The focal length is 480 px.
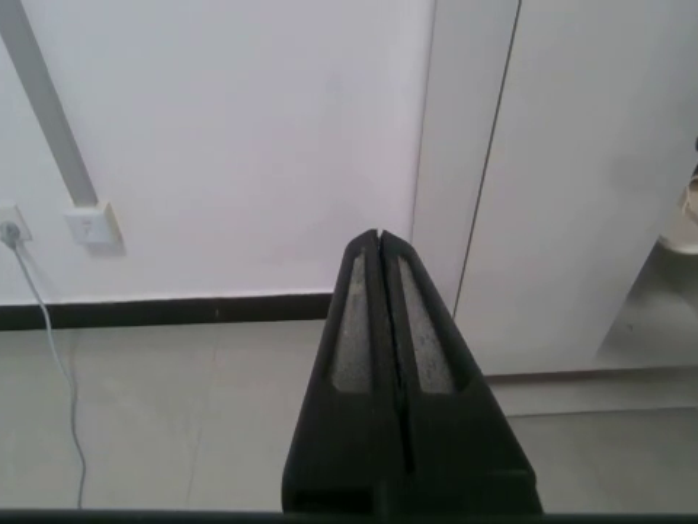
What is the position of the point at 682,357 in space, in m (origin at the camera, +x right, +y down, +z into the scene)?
(0.586, 0.168, 0.833)

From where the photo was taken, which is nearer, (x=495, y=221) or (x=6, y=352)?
(x=495, y=221)

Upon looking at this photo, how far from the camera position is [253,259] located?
0.93 m

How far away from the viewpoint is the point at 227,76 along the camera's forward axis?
28.26 inches

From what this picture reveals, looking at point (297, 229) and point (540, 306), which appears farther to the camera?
point (297, 229)

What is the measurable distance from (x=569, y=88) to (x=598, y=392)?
66.8cm

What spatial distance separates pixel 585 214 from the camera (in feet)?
1.92

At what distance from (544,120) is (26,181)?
811mm

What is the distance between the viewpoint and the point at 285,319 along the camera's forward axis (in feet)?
3.35

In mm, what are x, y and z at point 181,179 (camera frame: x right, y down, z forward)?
(-292, -142, 814)

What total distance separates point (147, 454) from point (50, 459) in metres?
0.17

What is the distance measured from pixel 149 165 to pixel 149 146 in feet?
0.11

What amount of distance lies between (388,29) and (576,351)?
58.4cm

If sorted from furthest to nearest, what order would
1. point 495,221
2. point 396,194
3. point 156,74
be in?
1. point 396,194
2. point 156,74
3. point 495,221

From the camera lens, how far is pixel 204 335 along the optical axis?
1.00 m

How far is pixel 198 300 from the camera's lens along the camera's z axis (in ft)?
3.19

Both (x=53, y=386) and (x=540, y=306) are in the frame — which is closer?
(x=540, y=306)

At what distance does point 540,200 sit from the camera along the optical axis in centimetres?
56.3

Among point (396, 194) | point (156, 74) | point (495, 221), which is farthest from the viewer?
point (396, 194)

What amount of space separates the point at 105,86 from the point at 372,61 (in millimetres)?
410

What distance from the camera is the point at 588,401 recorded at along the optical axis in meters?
0.91

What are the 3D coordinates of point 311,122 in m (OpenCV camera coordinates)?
(-0.062, -0.226, 0.771)

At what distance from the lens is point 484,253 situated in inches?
23.92
